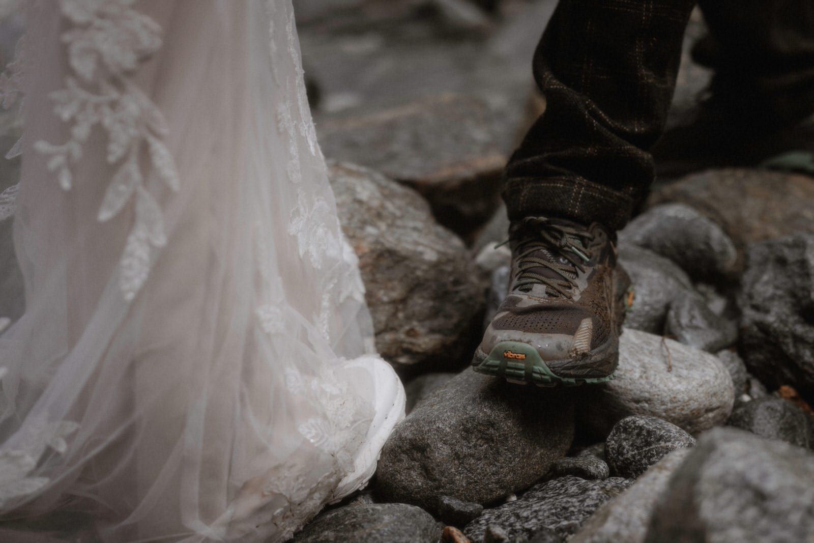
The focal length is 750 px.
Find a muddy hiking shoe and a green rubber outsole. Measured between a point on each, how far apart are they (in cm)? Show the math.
Muddy hiking shoe: at (557, 306), depth ≈ 59.0 cm
Green rubber outsole: at (526, 367), depth ≈ 54.8 cm
Offset across the image ≈ 5.3 cm
Depth offset = 59.0 − 54.8 = 4.2 cm
Straight-line distance = √(offset across the image² + depth offset²) = √(5.3² + 4.2²) = 6.8 cm
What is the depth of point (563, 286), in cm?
61.8
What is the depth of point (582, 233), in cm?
64.2
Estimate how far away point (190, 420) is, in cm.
48.4
